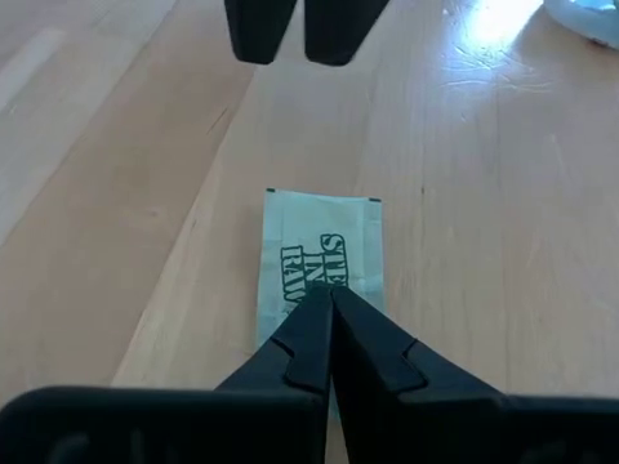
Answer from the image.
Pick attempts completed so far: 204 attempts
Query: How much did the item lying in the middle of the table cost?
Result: The photo can't tell us what it cost.
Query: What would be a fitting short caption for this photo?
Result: Gripper above a small paper packet
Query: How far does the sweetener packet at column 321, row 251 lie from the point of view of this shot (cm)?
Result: 11.1 cm or so.
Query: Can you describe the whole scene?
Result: A small, pale paper packet with dark printing lies on a light wooden surface, with dark gripper parts at the top and bottom of the view. Bright light reflects off the wood near the top right, where part of a pale object is also visible.
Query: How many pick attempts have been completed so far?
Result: 204 attempts
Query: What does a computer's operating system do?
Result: It manages the computer's hardware and lets other programs run on it.
